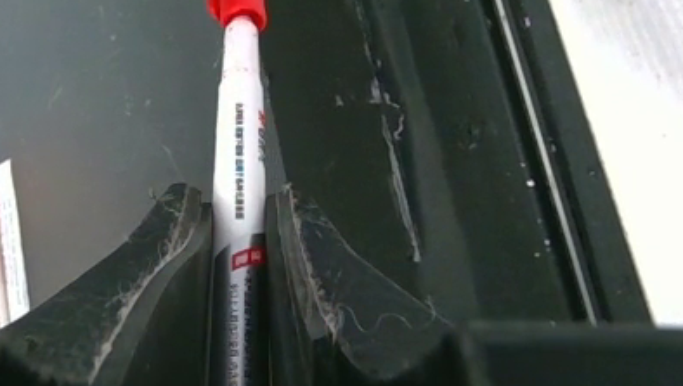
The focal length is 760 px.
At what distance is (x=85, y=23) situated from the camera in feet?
1.75

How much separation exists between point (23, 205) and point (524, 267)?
43.0 cm

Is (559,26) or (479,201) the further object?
(479,201)

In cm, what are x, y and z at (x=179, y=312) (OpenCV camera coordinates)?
(-2.0, 1.4, 9.1)

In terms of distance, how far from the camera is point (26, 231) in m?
0.59

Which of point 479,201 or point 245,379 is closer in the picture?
point 245,379

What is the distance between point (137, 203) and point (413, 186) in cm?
21.8

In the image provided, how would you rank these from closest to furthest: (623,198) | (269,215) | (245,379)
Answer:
1. (245,379)
2. (269,215)
3. (623,198)

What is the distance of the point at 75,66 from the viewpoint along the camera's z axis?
543 mm

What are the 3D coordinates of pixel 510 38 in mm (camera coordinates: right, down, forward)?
(71, -66, 326)

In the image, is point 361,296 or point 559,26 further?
point 559,26

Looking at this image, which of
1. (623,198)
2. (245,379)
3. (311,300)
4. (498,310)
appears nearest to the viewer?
(311,300)

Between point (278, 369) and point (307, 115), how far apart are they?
0.29m

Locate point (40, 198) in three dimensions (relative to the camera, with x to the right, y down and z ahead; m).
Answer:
(-0.239, 0.005, 0.580)

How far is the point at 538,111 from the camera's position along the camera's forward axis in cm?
32.1

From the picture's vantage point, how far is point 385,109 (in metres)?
0.36

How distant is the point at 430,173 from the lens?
35.2 centimetres

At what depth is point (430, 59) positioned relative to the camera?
0.35m

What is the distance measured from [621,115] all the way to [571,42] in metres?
0.04

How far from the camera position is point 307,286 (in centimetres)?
9.3

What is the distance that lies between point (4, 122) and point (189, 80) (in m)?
0.25

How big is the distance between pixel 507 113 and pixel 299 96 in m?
0.12

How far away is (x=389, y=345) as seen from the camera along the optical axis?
0.07 meters
